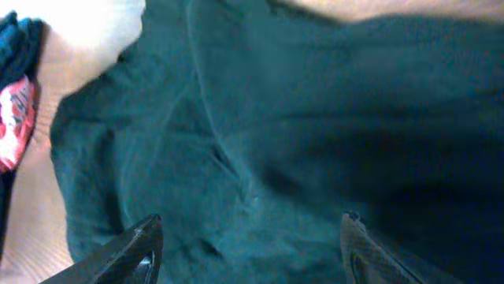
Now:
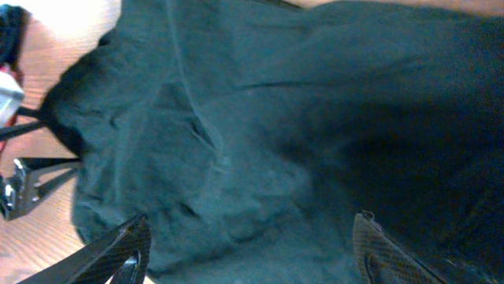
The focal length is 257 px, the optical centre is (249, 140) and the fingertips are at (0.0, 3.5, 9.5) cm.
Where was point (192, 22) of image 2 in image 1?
[214, 38]
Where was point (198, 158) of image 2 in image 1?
[220, 189]
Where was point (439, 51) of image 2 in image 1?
out of view
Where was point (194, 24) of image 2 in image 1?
[216, 39]
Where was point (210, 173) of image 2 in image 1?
[236, 212]
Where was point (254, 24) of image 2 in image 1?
[284, 41]
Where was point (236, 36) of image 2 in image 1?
[265, 55]
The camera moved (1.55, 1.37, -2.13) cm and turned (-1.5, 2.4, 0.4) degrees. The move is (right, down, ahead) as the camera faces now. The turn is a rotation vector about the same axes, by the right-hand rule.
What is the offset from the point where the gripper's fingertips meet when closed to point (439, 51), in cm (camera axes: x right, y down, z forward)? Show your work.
In image 1: out of view, so can't triangulate
Depth by eye ~ 15.7 cm
Right of the camera ~ 11.8 cm
Down from the camera ~ -5.5 cm
From the fingertips = (right, down, depth) - fingertips = (11.8, -5.5, 15.7) - (0.0, 3.5, 9.5) = (11.8, -9.0, 6.2) cm
Would closing now pinch that exact spot? no
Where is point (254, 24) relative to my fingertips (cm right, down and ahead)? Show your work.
In image 1: (284, 41)
Lens distortion: small
Corrected for the turn = (284, 41) rotated by (1.5, -2.4, -0.4) degrees = (273, 33)
Parallax in x = 273 - 254 = 19 px
Pixels from centre = 273 - 249 = 24 px
Depth = (focal length * move right - pixels from centre * move ahead) / parallax = (257 * 1.55 - 24 * (-2.13)) / 19 = (398.35 - (-51.12)) / 19 = 449.47 / 19 = 23.7 cm
Right of the camera ~ 0.5 cm
Down from the camera ~ -10.8 cm
From the fingertips = (right, down, depth) - fingertips = (0.5, -10.8, 23.7) - (0.0, 3.5, 9.5) = (0.5, -14.3, 14.2) cm
Would closing now pinch that exact spot? no
